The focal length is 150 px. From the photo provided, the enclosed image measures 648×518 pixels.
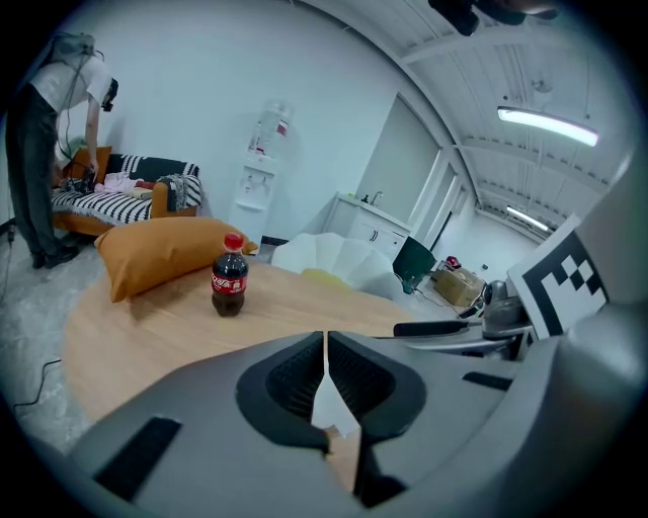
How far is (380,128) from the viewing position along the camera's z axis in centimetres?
141.8

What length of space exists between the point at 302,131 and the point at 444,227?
13.632 feet

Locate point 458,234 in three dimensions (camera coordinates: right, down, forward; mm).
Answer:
(3553, -664, 3282)

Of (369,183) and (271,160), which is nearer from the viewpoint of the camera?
(271,160)

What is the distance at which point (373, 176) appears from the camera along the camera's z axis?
180.8 cm

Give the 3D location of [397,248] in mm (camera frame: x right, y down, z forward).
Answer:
(942, -139, 1866)

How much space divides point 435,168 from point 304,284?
3211 mm

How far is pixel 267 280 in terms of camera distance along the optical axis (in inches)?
15.73

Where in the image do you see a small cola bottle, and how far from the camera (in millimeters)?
(229, 279), 212 millimeters

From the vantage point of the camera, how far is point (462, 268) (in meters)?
2.478

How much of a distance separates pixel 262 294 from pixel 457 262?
4.109 meters

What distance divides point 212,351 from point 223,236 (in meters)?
0.262

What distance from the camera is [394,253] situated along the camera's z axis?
1.892 meters

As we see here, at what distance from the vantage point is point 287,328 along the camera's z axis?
0.289 meters

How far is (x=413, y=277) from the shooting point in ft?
6.291

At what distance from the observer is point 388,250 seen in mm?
1804

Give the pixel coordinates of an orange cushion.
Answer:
(162, 255)

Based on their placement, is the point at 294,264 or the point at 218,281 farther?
the point at 294,264

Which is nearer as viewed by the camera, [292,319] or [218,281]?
[218,281]
